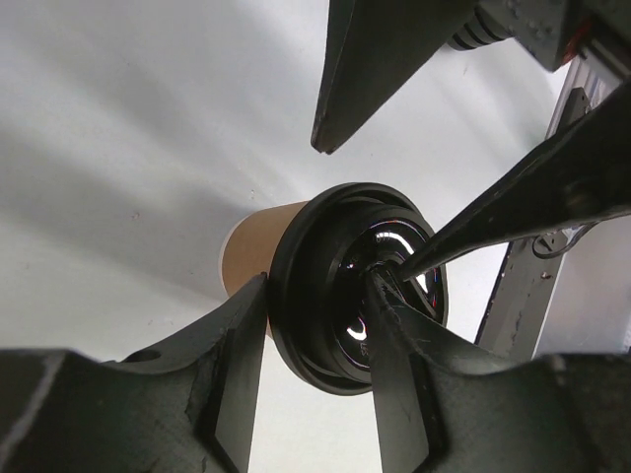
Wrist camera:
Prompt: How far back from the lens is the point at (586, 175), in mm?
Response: 76 mm.

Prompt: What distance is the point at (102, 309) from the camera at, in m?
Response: 0.185 m.

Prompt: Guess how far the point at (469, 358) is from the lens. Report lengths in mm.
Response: 74 mm.

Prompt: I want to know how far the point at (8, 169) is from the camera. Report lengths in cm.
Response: 16.0 cm.

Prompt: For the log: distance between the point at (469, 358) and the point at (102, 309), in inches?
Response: 6.9 in.

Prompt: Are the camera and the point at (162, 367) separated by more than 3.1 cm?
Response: Yep.

